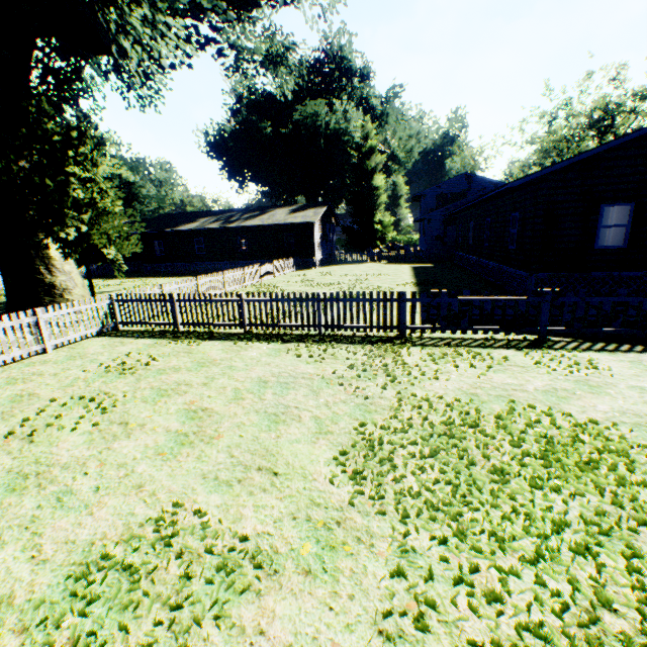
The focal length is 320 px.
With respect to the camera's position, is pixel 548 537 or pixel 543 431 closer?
pixel 548 537

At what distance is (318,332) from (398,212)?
2842 inches

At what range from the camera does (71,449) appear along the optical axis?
4746mm

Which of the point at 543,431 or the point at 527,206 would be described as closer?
the point at 543,431

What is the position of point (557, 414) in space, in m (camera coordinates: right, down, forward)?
(3.64, 1.42, 5.03)

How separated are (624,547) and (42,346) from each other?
12487 millimetres

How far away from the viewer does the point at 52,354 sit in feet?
30.2

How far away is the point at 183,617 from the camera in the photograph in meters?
2.53

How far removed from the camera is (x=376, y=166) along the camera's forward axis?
1478 inches

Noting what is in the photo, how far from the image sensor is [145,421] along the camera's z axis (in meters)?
5.43

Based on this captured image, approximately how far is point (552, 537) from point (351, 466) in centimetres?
210

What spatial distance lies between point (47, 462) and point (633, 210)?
1778 centimetres

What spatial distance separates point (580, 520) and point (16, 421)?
325 inches

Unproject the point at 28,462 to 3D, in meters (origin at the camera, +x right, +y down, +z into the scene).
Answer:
(-4.09, 1.93, 4.49)

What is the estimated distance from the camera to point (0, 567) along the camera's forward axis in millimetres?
3002

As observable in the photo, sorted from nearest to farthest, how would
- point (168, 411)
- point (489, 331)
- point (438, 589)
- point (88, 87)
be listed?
point (438, 589), point (168, 411), point (489, 331), point (88, 87)

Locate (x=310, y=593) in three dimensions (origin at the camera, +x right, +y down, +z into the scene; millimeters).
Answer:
(-104, 2217, 2652)

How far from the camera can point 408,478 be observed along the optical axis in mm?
3859

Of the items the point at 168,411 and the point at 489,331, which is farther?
the point at 489,331

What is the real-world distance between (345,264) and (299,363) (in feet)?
97.6

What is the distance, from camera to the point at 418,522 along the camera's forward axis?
3.27 m

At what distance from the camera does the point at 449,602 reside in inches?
99.8

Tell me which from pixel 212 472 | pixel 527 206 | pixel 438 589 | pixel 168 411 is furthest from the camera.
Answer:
pixel 527 206
